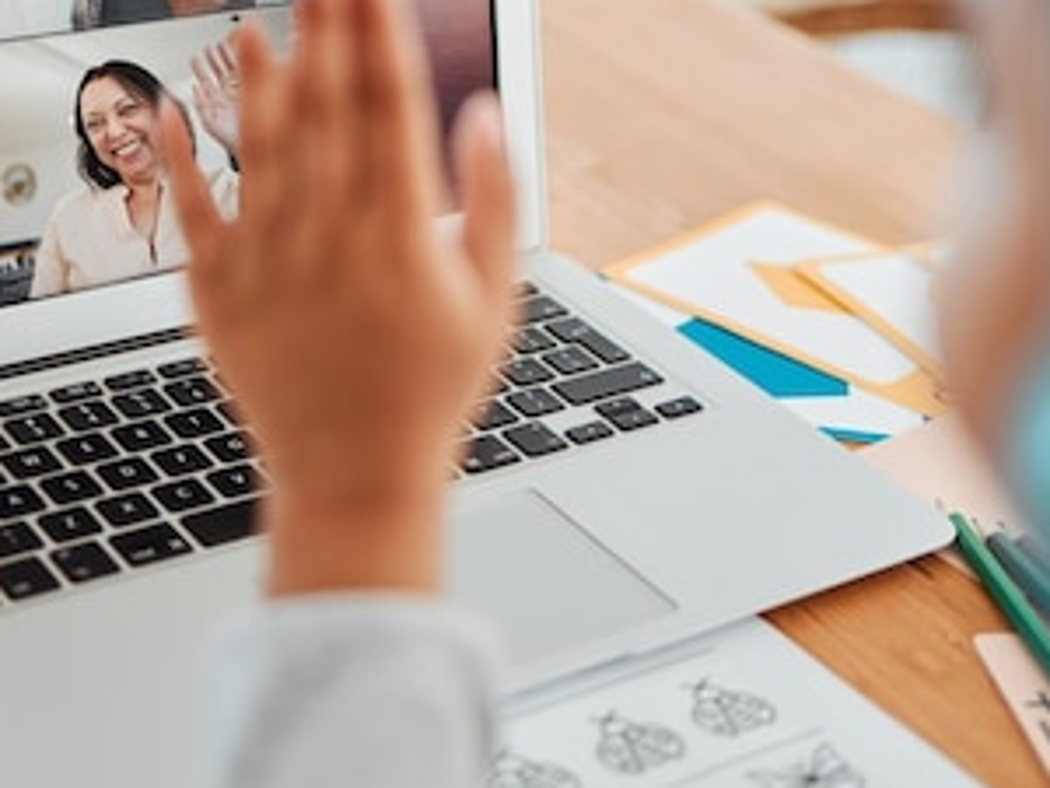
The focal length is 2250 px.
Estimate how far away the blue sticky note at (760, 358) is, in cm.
94.6
